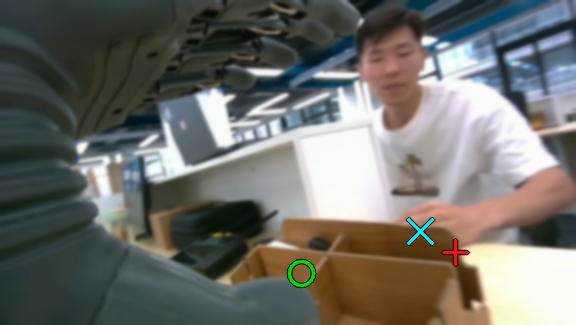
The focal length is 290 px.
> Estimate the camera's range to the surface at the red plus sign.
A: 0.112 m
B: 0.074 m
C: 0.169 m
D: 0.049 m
C: 0.169 m
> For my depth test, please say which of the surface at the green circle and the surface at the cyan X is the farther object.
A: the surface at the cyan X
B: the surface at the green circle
B: the surface at the green circle
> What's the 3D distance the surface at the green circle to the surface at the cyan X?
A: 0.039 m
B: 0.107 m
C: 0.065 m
B: 0.107 m
